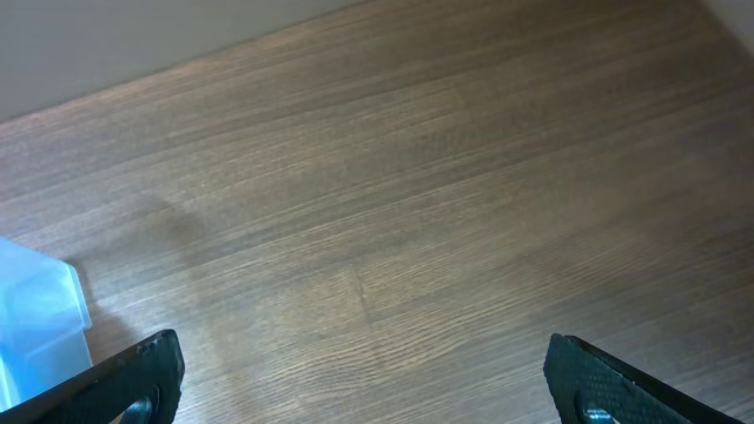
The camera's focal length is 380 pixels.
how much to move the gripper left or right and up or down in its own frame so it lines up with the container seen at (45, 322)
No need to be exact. 24 centimeters to the left and 12 centimeters down.
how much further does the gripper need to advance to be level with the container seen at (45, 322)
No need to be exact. Roughly 14 centimeters.
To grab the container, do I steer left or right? Left.
